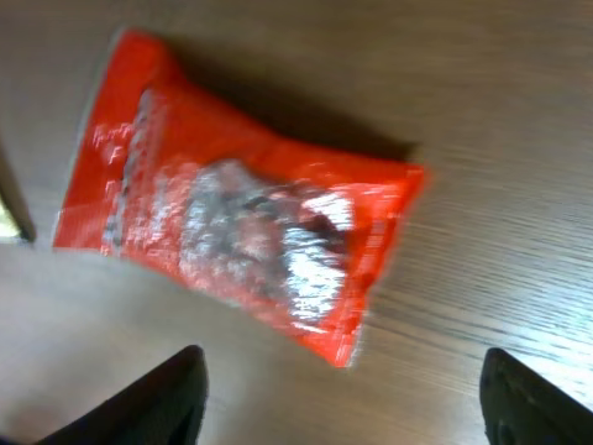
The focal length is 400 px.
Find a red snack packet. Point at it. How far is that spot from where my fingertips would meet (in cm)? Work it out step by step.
Where the fingertips would meet: at (340, 368), depth ~ 9.5 cm
Red snack packet: at (252, 211), depth ~ 16.7 cm
Ahead = object depth - fingertip depth = 16.7 - 9.5 = 7.2 cm
Right of the fingertips ~ -3.7 cm
Down from the fingertips ~ -3.9 cm
Total distance = sqrt(ahead**2 + right**2 + down**2) = sqrt(7.2**2 + (-3.7)**2 + (-3.9)**2) = 9.0 cm
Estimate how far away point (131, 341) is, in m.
0.30
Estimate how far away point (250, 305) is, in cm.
18.8
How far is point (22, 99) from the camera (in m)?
0.23
